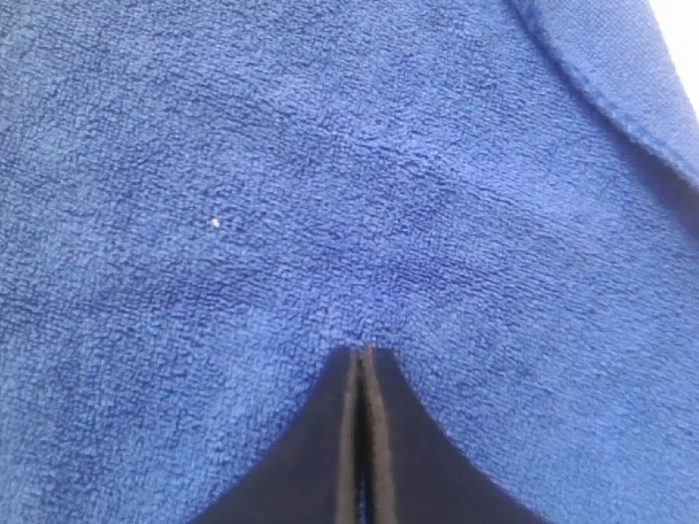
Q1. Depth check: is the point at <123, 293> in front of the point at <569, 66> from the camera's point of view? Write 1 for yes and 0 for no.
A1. 1

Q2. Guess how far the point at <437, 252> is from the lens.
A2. The camera is 13.6 centimeters from the point at <437, 252>.

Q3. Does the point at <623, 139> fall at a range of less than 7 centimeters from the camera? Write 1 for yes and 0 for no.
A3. 0

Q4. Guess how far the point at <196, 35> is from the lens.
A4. Close to 13.7 centimeters.

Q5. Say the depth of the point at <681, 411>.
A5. Estimated at 14.0 centimeters.

